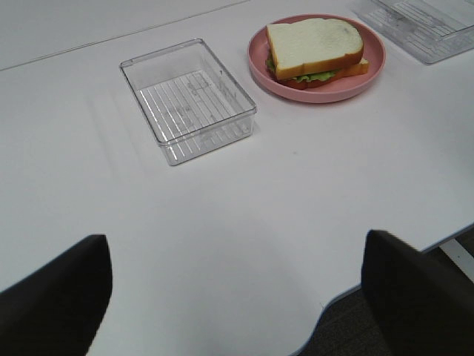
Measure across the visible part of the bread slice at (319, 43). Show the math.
Actual size ~ 13.2 cm
Edge pixels: (272, 52), (360, 36)
Apparent size = sqrt((360 - 272)**2 + (52 - 36)**2) = 89 px
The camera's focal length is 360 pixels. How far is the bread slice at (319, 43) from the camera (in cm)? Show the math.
Depth = focal length * actual size / apparent size = 360 * 13.2 / 89 = 53.4 cm
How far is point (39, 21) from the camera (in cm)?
72.4
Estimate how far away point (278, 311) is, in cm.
34.5
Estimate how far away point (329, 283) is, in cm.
36.0
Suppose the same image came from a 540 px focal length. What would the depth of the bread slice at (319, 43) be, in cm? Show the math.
Depth = focal length * actual size / apparent size = 540 * 13.2 / 89 = 80.1 cm
